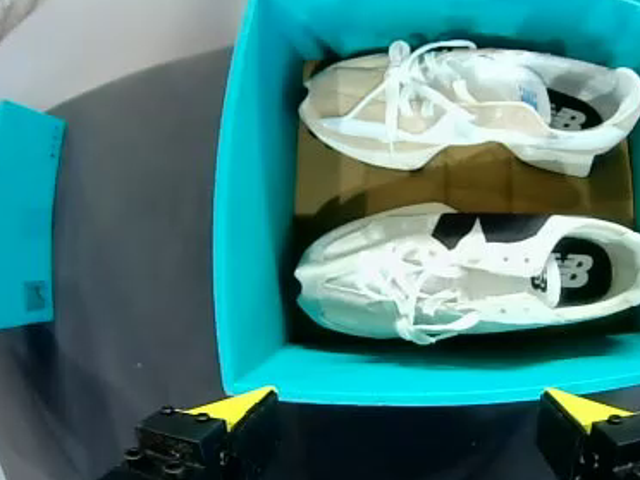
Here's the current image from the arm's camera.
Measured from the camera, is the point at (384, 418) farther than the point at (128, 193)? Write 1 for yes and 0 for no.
0
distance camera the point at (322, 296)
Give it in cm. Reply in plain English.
Maybe 27.7 centimetres.
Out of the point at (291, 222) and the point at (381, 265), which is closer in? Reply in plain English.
The point at (381, 265) is closer to the camera.
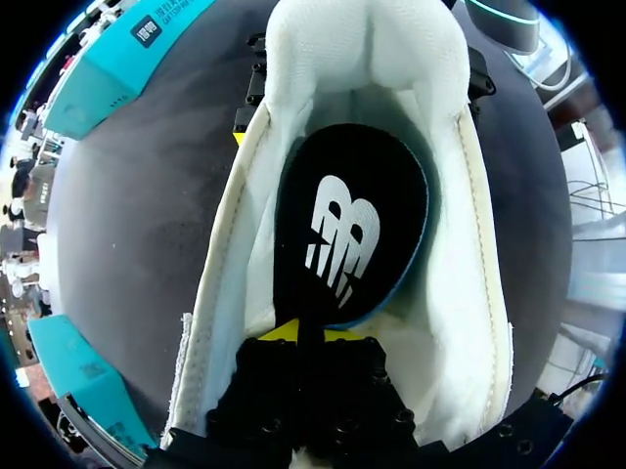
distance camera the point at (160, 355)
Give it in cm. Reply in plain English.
Maybe 14.6 centimetres.
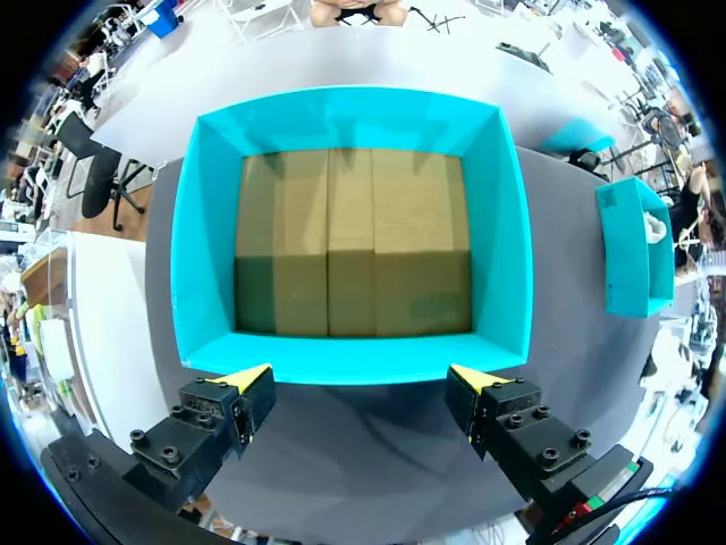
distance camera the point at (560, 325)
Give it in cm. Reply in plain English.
Maybe 34.2 centimetres.
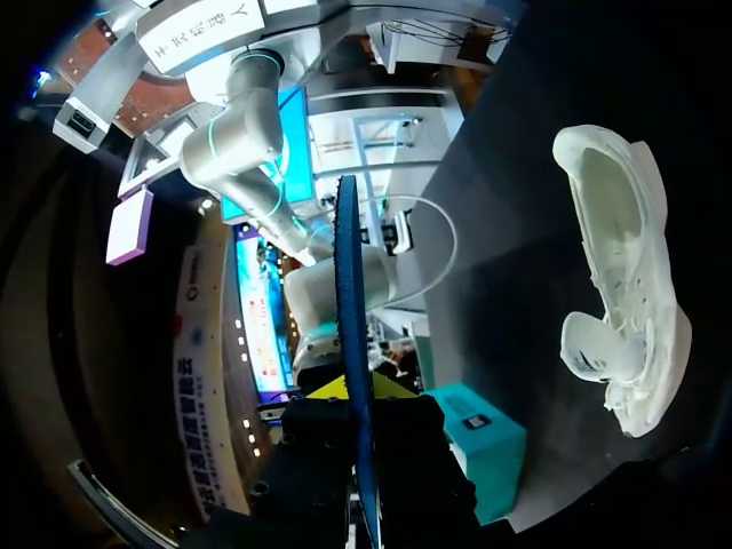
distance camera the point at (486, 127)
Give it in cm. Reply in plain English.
Maybe 34.1 centimetres.
